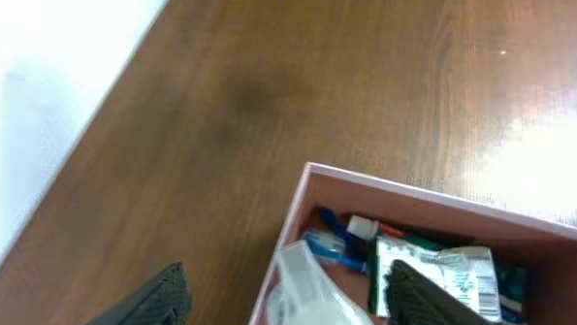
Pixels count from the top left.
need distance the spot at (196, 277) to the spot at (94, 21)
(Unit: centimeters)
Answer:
32.7 centimeters.
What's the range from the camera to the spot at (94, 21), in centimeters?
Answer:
38.0 centimeters.
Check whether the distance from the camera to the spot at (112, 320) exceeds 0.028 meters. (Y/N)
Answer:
Y.
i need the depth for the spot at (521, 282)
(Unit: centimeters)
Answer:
25.1 centimeters.
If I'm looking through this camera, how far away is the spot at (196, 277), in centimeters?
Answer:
28.7 centimeters.
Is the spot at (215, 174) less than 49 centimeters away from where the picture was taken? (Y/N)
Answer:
Y.
